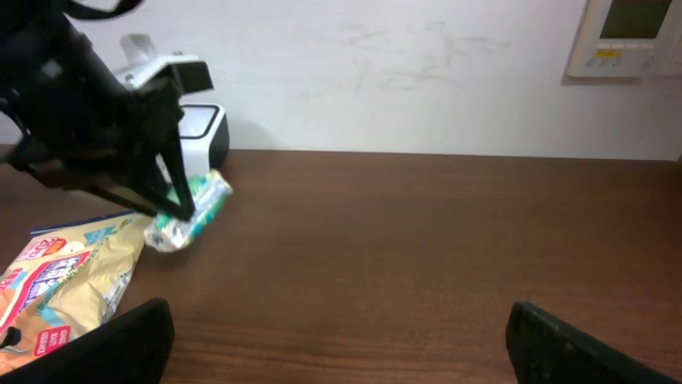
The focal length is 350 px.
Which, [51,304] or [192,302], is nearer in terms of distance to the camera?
[51,304]

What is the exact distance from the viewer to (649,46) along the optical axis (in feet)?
1.69

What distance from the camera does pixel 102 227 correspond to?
359 millimetres

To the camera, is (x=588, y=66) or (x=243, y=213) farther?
(x=588, y=66)

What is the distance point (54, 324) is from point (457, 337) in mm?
308

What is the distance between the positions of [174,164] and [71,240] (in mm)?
185

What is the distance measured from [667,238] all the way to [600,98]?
261 millimetres

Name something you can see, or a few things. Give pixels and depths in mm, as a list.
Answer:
- packet (191, 222): 282 mm

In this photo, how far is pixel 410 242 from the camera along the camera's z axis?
403mm

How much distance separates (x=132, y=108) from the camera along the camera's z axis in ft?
0.71

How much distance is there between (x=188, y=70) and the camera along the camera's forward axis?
279mm

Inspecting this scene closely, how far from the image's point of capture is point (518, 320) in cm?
8.9

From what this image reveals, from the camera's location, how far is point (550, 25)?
1.692 feet

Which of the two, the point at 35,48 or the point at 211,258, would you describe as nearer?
the point at 35,48

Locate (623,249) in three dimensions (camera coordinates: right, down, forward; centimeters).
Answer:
(32.9, 6.7, 39.4)

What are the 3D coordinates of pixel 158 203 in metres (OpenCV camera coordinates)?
(-0.128, 0.009, 0.244)

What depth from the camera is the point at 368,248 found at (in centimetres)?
39.2

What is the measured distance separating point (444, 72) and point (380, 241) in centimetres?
32.1
